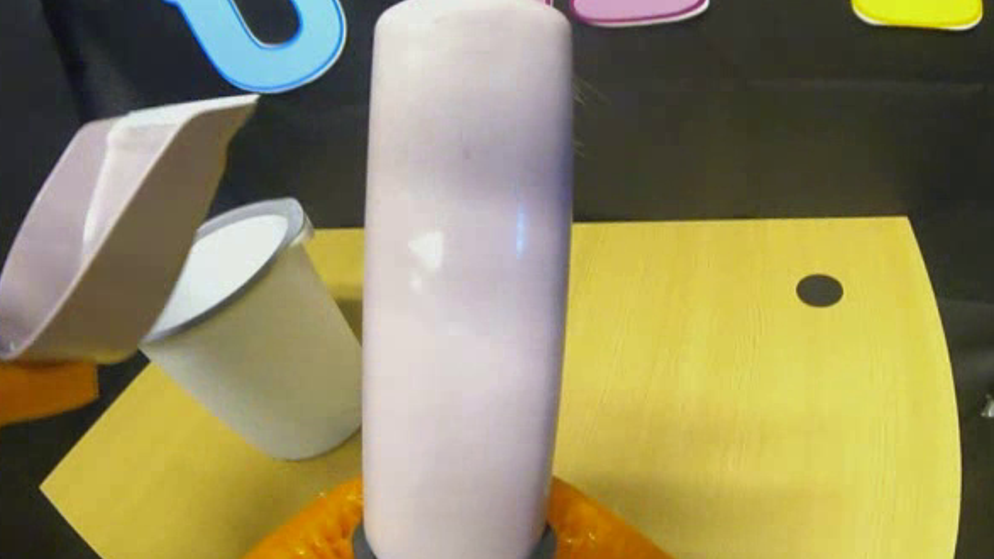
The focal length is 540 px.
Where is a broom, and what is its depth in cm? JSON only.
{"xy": [459, 309], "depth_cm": 8.9}
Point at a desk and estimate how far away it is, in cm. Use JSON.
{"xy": [742, 392], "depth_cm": 41.9}
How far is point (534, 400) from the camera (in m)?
0.093
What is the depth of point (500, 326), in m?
0.090
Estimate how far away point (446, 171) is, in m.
0.089
